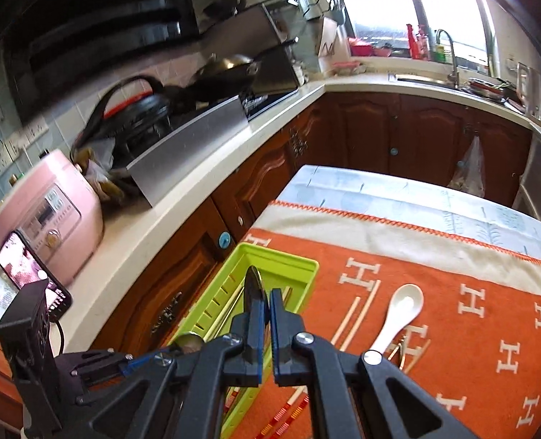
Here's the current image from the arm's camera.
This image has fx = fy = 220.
depth from camera for the spot at (406, 265)
(in mm) Leave out the unit.
256
depth from camera for the spot at (120, 295)
(in mm) Leave out the unit.
261
depth from camera for the spot at (439, 317)
(in mm) Leave out the unit.
189
depth from camera for the spot at (189, 288)
(in mm) Leave out the unit.
417
depth from camera for the spot at (446, 282)
(in mm) Leave out the unit.
215
depth from camera for the spot at (287, 168)
(in mm) Leave out the unit.
701
camera to the spot at (270, 273) distance pls
(in mm) Leave out the unit.
306
What's the spatial distance between the spot at (287, 168) and the spot at (406, 265)? (in mm) Leave out the unit.
515
